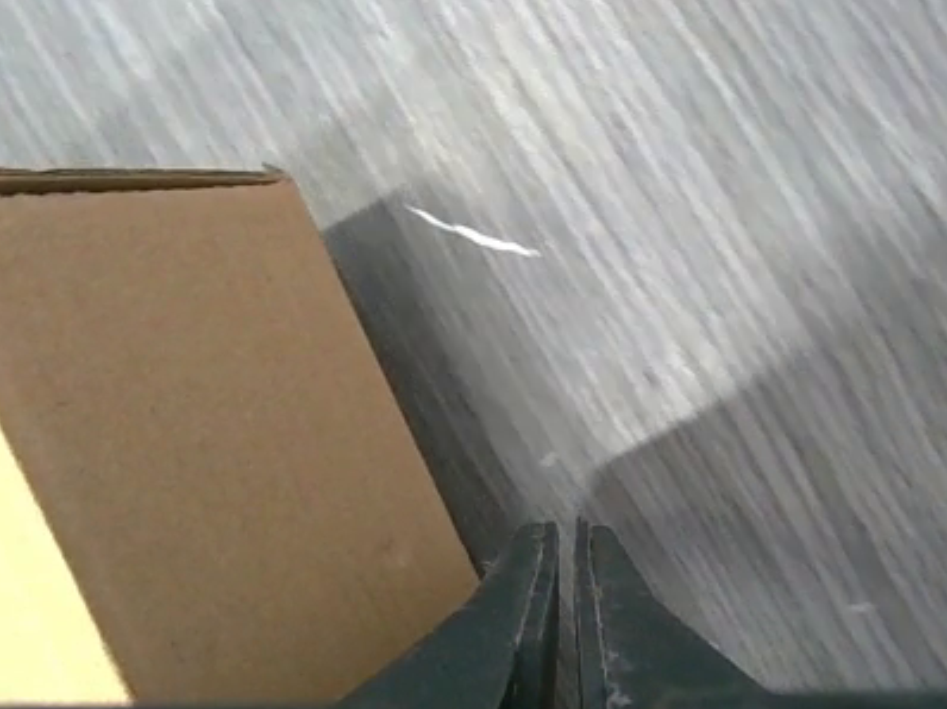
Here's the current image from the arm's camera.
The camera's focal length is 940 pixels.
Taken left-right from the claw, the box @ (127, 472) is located 5 centimeters left.
